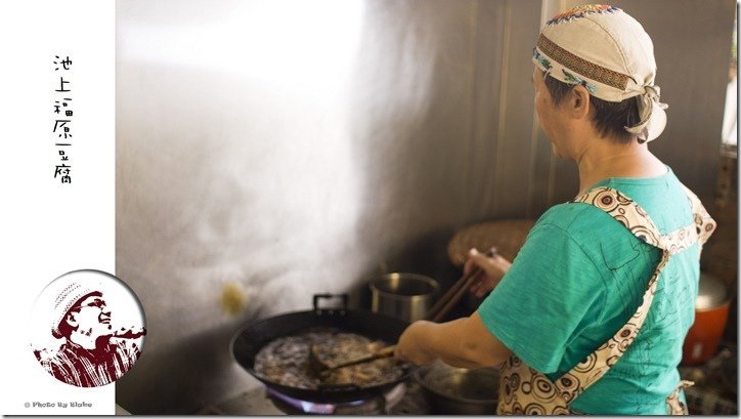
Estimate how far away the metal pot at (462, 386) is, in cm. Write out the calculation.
Opposite edges: (416, 379), (499, 381)
Physical size ≈ 25.5 cm
Apparent size = √((499 - 416)² + (381 - 379)²) = 83 px
Focal length ≈ 650 px
Depth = focal length × physical size / apparent size = 650 × 25.5 / 83 = 199.7 cm
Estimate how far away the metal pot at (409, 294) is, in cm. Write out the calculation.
Opposite edges: (368, 287), (440, 287)
Physical size ≈ 25.0 cm
Apparent size = 440 - 368 = 72 px
Depth = focal length × physical size / apparent size = 650 × 25.0 / 72 = 225.7 cm
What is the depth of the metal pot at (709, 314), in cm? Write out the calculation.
Opposite edges: (715, 277), (693, 366)
Physical size ≈ 32.2 cm
Apparent size = √((715 - 693)² + (366 - 277)²) = 92 px
Depth = focal length × physical size / apparent size = 650 × 32.2 / 92 = 227.5 cm
